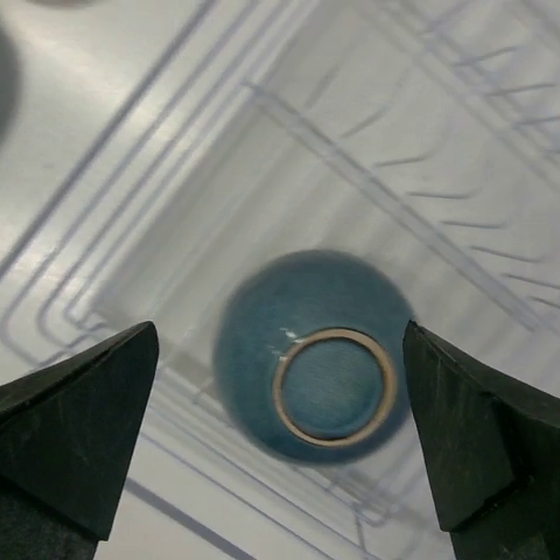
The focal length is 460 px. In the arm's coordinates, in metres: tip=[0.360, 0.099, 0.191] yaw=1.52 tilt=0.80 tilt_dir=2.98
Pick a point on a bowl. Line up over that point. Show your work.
Bowl: at (310, 372)
Spot straight below the gripper: (265, 295)
Gap right in the picture: about 0.023 m
Gap up in the picture: about -0.040 m
Picture right, in the arm's axes = (cos(yaw), sin(yaw)) = (cos(1.52), sin(1.52)) = (0.051, 0.999)
Picture up, in the arm's axes = (-sin(yaw), cos(yaw)) = (-0.999, 0.051)
Move = gap right * picture right + gap up * picture up = 0.023 * (0.051, 0.999) + (-0.040) * (-0.999, 0.051) = (0.041, 0.021) m
New position = tip + move = (0.360, 0.099) + (0.041, 0.021) = (0.401, 0.120) m
Distance to move = sqrt(0.041^2 + 0.021^2) = 0.046 m
Already lined up (within 0.02 m)? 0.046 >= 0.02, so no
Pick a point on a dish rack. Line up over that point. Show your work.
Dish rack: at (463, 145)
Spot straight below the gripper: (265, 295)
Gap right in the picture: about 0.148 m
Gap up in the picture: about 0.101 m
Picture right, in the arm's axes = (cos(yaw), sin(yaw)) = (cos(1.52), sin(1.52)) = (0.051, 0.999)
Picture up, in the arm's axes = (-sin(yaw), cos(yaw)) = (-0.999, 0.051)
Move = gap right * picture right + gap up * picture up = 0.148 * (0.051, 0.999) + 0.101 * (-0.999, 0.051) = (-0.093, 0.153) m
New position = tip + move = (0.360, 0.099) + (-0.093, 0.153) = (0.267, 0.252) m
Distance to move = sqrt((-0.093)^2 + 0.153^2) = 0.179 m
Already lined up (within 0.02 m)? 0.179 >= 0.02, so no
